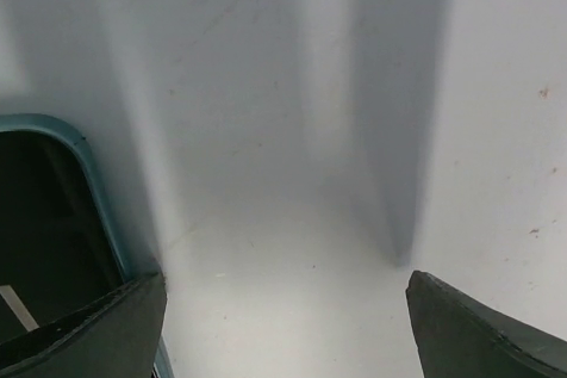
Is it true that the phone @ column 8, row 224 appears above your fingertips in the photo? yes
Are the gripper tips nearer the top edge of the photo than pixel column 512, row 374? yes
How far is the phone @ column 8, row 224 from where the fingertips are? 8.1 cm
